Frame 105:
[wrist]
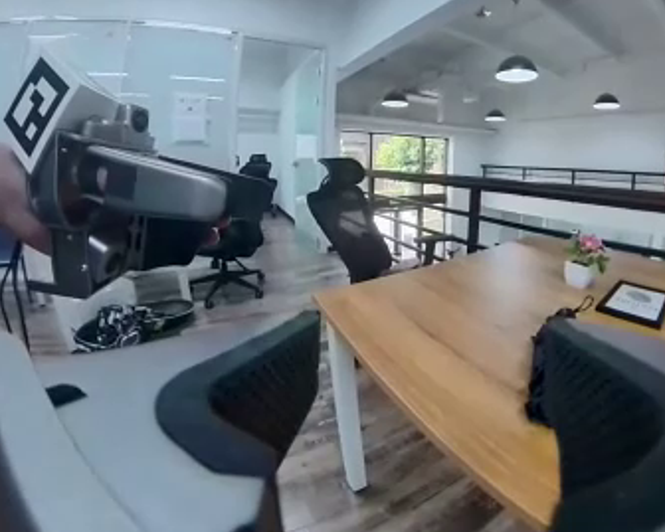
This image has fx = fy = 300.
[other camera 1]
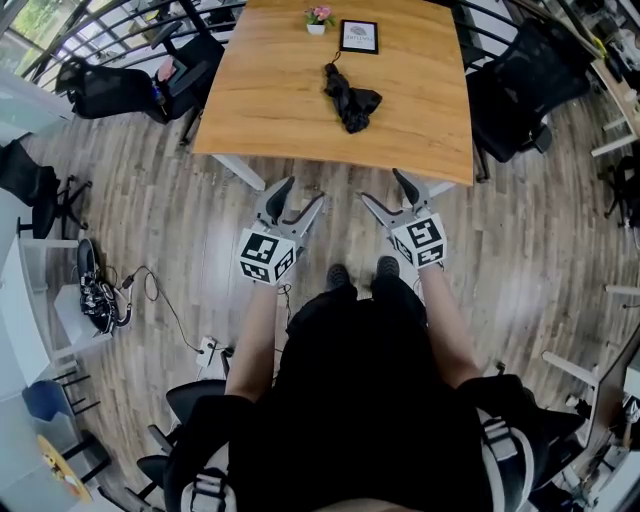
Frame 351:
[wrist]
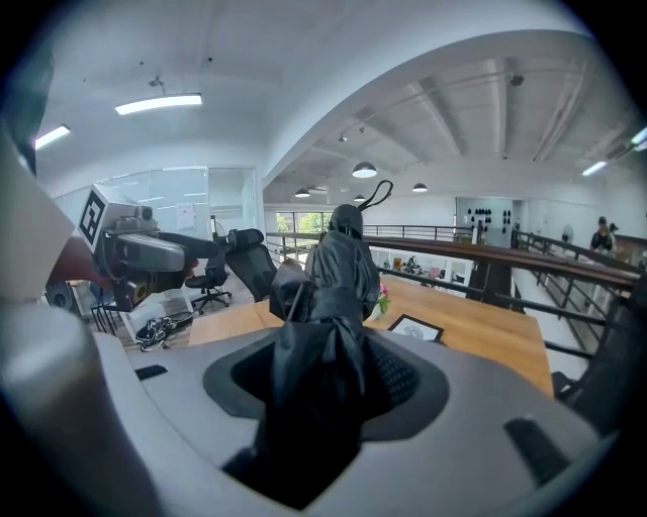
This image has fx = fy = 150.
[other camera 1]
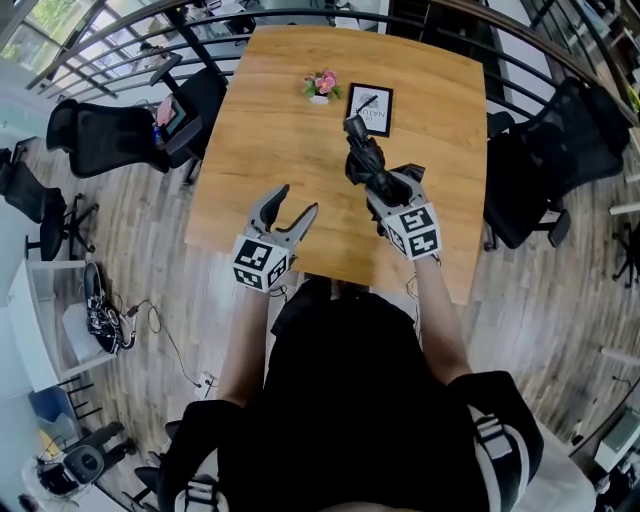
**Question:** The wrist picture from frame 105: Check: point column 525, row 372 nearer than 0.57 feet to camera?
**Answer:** Nope.

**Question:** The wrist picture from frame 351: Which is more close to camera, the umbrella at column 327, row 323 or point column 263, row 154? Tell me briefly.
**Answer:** That would be the umbrella at column 327, row 323.

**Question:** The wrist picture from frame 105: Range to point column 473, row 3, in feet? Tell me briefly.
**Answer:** Its depth is about 4.1 feet.

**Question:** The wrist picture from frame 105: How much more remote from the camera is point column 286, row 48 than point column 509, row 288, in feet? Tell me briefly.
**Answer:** Just about 7.1 feet.

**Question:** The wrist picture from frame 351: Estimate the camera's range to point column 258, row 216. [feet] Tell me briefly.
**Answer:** Maybe 9.7 feet.

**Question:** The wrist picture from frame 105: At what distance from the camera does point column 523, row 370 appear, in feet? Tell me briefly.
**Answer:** Its depth is about 1.4 feet.

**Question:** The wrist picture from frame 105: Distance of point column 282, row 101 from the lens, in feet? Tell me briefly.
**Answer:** Its depth is about 13.4 feet.

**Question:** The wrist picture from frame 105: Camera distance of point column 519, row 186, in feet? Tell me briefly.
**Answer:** 4.1 feet or so.

